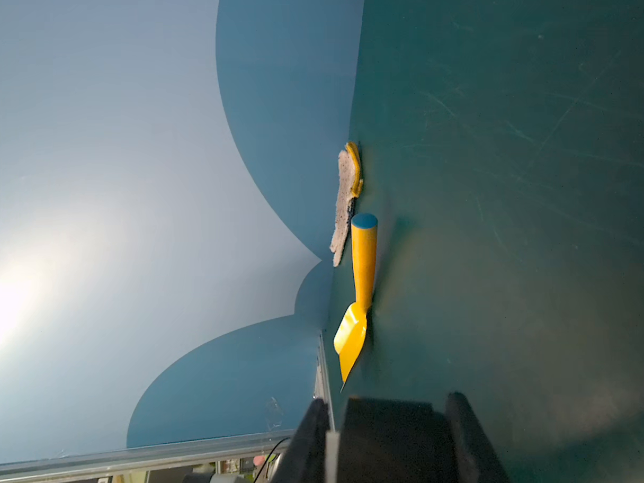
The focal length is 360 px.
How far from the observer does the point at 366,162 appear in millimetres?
431

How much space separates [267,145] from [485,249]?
479 millimetres

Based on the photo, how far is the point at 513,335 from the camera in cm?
15.3

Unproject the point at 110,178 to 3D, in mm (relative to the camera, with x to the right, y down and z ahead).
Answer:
(-318, -94, 604)

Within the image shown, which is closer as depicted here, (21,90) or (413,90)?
(413,90)

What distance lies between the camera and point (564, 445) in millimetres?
125

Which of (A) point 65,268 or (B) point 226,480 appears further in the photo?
(A) point 65,268

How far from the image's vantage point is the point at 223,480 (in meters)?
0.265

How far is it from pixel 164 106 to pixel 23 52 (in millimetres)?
169

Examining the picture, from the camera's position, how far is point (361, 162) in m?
0.454

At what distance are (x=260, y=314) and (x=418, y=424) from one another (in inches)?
27.49

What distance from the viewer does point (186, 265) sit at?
2.252ft

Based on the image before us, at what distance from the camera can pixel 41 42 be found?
1.688ft

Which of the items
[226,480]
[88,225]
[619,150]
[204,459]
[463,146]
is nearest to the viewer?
[619,150]

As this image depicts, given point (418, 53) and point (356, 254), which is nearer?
point (418, 53)

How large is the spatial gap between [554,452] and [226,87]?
563 millimetres

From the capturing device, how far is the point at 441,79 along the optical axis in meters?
0.227

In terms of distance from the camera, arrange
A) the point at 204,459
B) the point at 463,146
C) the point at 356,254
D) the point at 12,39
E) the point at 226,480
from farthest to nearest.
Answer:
the point at 204,459, the point at 12,39, the point at 356,254, the point at 226,480, the point at 463,146

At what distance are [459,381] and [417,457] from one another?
0.499 feet

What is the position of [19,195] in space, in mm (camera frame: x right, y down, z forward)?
(-440, -68, 607)

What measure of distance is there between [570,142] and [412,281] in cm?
17.1

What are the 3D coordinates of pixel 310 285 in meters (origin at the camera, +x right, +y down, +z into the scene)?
(-0.015, 0.079, 0.731)

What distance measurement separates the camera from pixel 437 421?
75mm
